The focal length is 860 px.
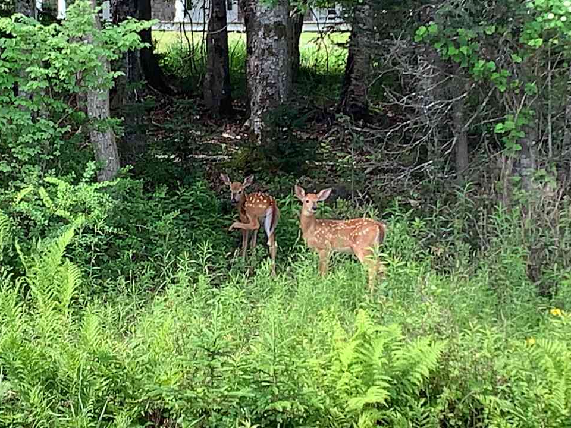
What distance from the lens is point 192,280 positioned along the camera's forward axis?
22.0 feet

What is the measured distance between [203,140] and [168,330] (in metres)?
8.42

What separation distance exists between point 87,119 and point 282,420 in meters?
4.34

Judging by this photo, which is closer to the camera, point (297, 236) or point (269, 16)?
point (297, 236)

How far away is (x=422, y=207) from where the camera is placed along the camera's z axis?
839 centimetres

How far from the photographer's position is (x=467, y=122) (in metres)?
8.37

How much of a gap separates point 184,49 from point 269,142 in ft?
32.1

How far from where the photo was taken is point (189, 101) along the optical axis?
11.4 meters

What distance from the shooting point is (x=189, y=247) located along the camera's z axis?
725cm

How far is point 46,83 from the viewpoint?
6645mm

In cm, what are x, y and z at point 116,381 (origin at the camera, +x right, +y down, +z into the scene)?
(-80, 79, 408)

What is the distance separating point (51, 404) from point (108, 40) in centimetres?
376

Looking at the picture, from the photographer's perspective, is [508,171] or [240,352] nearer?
[240,352]

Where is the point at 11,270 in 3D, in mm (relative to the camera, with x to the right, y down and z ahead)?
(-1996, 414, 6252)

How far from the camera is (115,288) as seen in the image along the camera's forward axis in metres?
6.28

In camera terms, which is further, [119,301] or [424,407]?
[119,301]

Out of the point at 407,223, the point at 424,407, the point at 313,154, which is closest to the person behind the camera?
the point at 424,407

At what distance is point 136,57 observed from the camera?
13177 mm

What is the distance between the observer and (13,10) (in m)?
11.5

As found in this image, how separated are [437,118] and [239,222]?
2176 mm

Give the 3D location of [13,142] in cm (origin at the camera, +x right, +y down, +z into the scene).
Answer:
(-217, -57, 687)

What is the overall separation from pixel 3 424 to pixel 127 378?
59 cm

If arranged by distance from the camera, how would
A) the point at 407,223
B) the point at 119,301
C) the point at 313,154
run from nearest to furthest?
the point at 119,301 → the point at 407,223 → the point at 313,154
